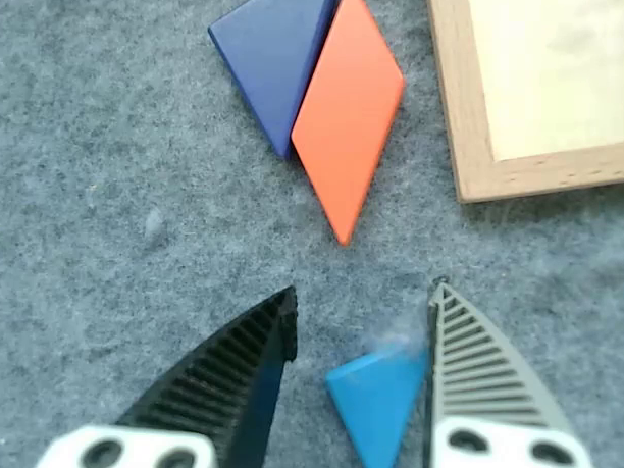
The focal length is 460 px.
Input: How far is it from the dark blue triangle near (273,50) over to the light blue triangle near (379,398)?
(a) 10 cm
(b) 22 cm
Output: a
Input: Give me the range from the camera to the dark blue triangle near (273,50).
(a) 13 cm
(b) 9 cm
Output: a
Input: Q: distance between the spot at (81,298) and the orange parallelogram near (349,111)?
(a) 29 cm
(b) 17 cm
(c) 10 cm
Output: c
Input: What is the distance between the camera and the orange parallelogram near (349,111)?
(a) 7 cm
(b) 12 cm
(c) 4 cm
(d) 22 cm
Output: b
